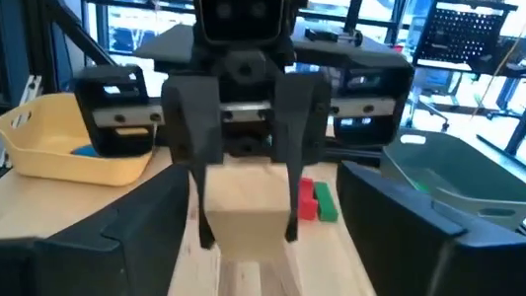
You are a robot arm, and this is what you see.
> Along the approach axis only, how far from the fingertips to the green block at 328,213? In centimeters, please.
26.8 cm from the fingertips.
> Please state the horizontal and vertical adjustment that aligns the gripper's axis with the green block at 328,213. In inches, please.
It's 4.4 in right and 8.6 in down in the gripper's frame.
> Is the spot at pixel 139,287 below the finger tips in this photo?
Yes.
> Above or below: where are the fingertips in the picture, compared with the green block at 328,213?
In the picture, the fingertips are above the green block at 328,213.
